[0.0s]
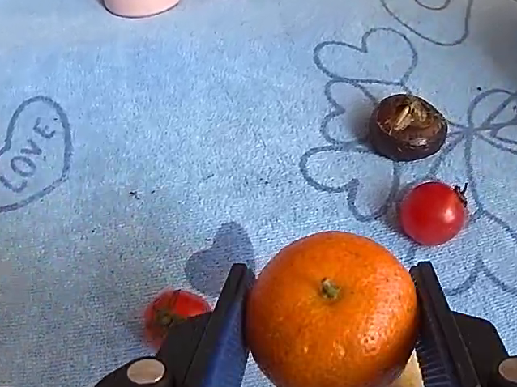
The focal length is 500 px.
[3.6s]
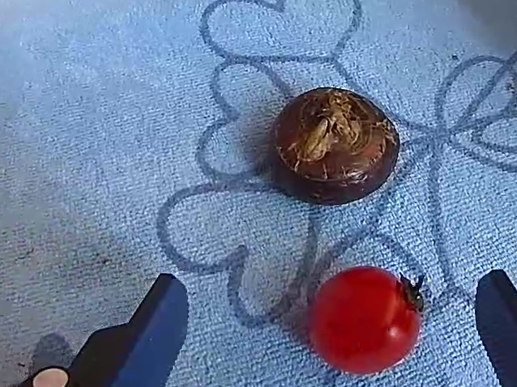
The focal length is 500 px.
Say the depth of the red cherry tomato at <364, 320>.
The camera is 11.9 cm from the red cherry tomato at <364, 320>.

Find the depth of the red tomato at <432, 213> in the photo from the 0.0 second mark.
The red tomato at <432, 213> in the photo from the 0.0 second mark sits about 21.6 cm away.

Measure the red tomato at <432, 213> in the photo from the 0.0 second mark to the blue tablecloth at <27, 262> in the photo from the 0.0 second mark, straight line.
~18.2 cm

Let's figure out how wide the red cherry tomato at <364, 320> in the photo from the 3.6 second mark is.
I'd say 2.9 cm.

